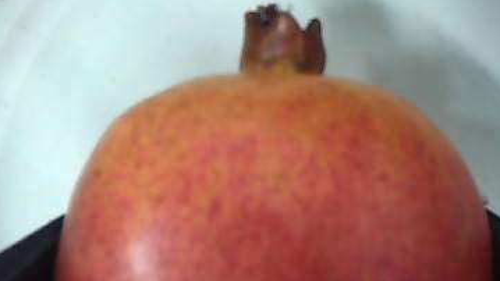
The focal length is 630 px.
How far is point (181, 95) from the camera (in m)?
0.10
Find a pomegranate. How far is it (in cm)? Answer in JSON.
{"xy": [275, 245], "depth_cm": 8.2}
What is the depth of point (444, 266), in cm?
8.9
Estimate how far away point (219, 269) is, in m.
0.08
